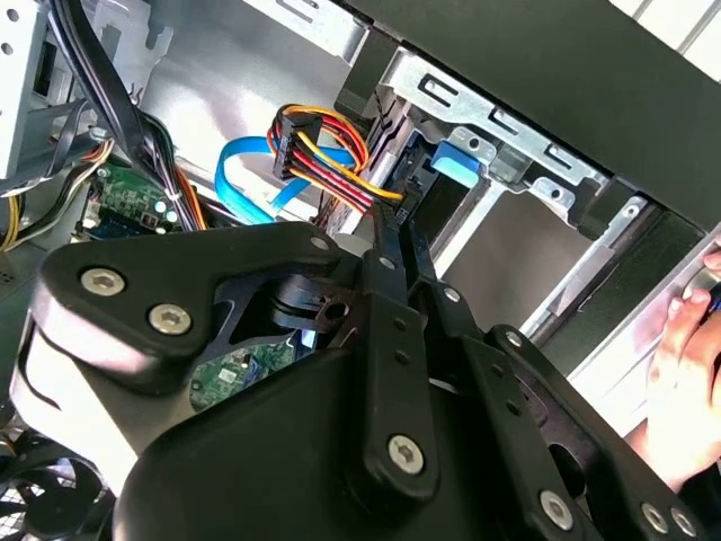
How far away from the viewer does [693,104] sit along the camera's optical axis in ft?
0.43

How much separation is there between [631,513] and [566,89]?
0.355 feet

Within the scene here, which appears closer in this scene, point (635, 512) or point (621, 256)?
point (635, 512)

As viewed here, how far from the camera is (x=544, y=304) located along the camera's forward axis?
170 millimetres

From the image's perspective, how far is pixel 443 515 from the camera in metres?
0.07

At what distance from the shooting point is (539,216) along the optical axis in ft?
0.77

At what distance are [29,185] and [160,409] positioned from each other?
0.22m

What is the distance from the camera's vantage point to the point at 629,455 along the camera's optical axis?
0.305ft

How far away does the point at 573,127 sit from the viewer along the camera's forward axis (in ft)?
0.44

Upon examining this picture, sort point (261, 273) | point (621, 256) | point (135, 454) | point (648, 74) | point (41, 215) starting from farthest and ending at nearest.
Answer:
point (41, 215) > point (621, 256) > point (648, 74) > point (261, 273) > point (135, 454)

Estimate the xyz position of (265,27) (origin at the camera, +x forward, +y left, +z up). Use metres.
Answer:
(0.275, 0.058, 0.148)

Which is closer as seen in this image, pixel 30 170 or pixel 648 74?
pixel 648 74

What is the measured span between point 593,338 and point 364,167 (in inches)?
4.80

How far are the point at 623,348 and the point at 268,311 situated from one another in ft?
1.24

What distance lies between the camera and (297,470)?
2.55 inches

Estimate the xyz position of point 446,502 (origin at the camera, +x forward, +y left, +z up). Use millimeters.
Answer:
(71, -14, -37)

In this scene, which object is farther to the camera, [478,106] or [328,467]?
[478,106]

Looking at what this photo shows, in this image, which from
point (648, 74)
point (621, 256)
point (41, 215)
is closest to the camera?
point (648, 74)

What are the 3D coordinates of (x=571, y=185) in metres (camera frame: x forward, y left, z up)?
(0.156, -0.075, 0.029)

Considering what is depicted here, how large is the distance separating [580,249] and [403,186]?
0.08 metres

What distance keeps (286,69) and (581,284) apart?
8.75 inches

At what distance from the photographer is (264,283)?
0.343ft

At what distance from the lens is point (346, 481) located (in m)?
0.07
